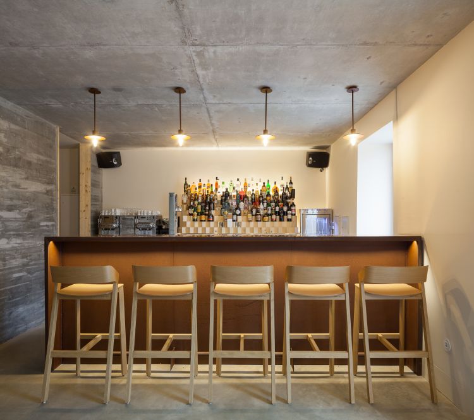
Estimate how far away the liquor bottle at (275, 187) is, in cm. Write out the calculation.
Endpoints: (276, 181), (274, 195)
Real span ≈ 23.8 cm
Apparent span = √((276 − 274)² + (195 − 181)²) = 14 px
Focal length ≈ 340 px
Depth = focal length × real span ÷ apparent span = 340 × 23.8 ÷ 14 = 578.0 cm
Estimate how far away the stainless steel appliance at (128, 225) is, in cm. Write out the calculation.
Endpoints: (127, 215), (127, 235)
Real span ≈ 38.5 cm
Apparent span = 235 − 215 = 20 px
Depth = focal length × real span ÷ apparent span = 340 × 38.5 ÷ 20 = 654.5 cm
